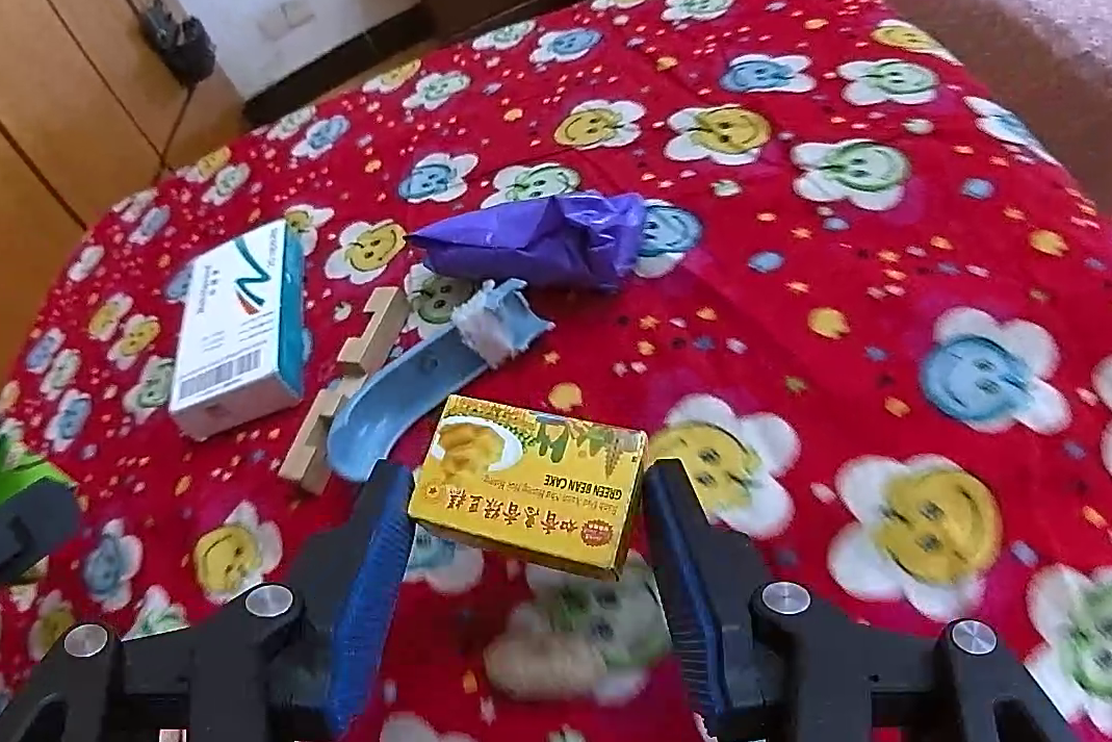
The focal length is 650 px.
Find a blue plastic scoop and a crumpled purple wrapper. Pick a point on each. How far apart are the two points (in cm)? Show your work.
Blue plastic scoop: pixel (413, 389), depth ≈ 18.5 cm
Crumpled purple wrapper: pixel (537, 246), depth ≈ 18.7 cm
Offset in the image plane ≈ 5.5 cm
Depth offset = 18.7 − 18.5 = 0.2 cm
Distance = √(offset in the image plane² + depth offset²) = √(5.5² + 0.2²) = 5.5 cm
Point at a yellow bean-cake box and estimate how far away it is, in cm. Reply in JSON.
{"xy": [528, 493], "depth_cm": 11.2}
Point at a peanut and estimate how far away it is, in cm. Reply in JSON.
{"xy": [559, 651], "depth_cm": 12.2}
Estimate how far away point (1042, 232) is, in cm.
14.1
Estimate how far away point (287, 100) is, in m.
1.904
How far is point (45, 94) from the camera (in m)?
0.780
